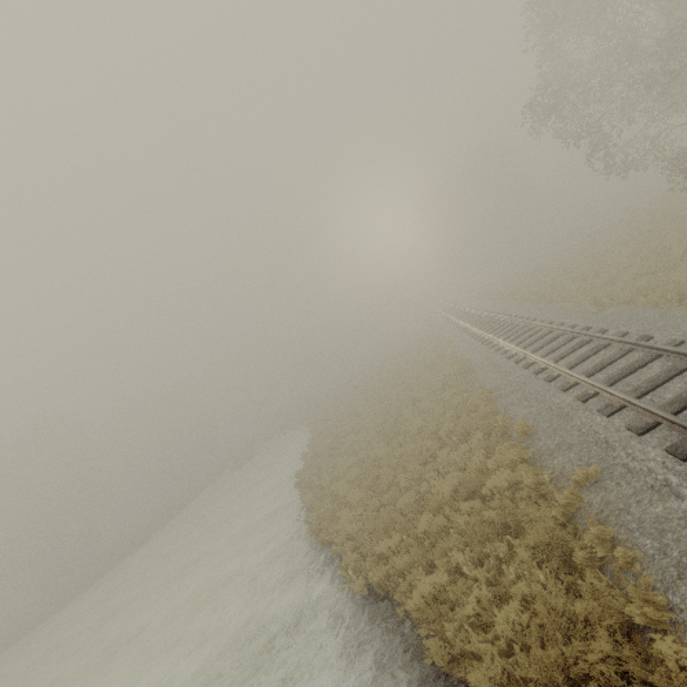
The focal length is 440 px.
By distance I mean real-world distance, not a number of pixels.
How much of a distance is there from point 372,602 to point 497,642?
4018mm

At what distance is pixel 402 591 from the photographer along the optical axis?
8828 millimetres

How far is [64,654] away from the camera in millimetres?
24736

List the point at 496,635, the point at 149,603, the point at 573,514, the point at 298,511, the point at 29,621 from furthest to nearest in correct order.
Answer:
the point at 29,621, the point at 149,603, the point at 298,511, the point at 573,514, the point at 496,635

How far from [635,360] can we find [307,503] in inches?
503

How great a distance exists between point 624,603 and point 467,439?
8655mm

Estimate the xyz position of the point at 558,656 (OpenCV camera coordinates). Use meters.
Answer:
(2.80, 4.06, 5.65)

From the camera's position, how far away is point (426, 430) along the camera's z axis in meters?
16.5

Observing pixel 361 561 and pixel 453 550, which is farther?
pixel 361 561

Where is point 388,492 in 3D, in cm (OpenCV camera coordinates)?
(144, 463, 1370)

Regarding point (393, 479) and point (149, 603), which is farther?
point (149, 603)

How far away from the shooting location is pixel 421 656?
7192mm

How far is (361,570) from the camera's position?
11.0 m

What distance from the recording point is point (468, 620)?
22.8 feet

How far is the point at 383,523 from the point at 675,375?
7.45 m

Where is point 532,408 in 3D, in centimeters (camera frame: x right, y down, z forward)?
(516, 177, 1187)

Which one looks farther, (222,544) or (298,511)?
(222,544)

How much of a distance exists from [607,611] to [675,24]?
2786 cm

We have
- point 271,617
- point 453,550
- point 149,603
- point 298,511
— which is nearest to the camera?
point 453,550

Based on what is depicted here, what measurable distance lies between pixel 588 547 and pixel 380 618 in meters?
4.52
